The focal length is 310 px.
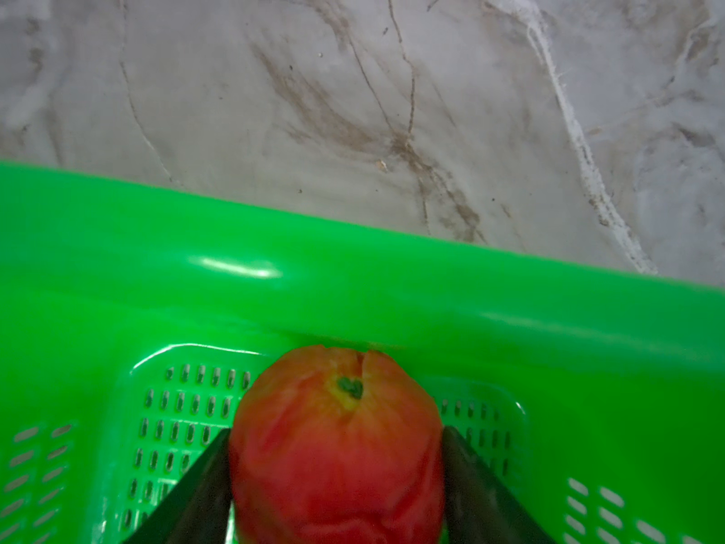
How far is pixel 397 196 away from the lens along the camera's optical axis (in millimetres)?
151

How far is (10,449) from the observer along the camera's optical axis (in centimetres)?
8.6

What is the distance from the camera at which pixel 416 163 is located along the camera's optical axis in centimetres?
15.4

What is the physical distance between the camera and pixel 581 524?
0.134 metres

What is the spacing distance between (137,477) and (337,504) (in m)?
0.111

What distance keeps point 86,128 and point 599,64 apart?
0.857ft

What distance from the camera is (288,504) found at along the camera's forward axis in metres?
0.065

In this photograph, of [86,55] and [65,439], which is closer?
[65,439]

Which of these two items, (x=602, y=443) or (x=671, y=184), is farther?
(x=671, y=184)

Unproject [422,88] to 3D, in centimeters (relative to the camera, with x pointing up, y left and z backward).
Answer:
(8.7, -3.0, -15.6)

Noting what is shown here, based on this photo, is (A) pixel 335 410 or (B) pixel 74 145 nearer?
(A) pixel 335 410

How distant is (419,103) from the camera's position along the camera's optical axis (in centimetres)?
15.6

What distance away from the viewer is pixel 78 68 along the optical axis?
12.8 cm

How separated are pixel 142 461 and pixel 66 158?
0.129 meters

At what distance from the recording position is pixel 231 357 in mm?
130

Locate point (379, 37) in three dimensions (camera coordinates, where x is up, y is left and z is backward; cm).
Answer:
(11.1, -0.8, -15.4)

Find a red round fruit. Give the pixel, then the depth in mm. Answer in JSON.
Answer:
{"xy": [335, 448], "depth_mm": 69}

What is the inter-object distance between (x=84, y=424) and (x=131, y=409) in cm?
1.5
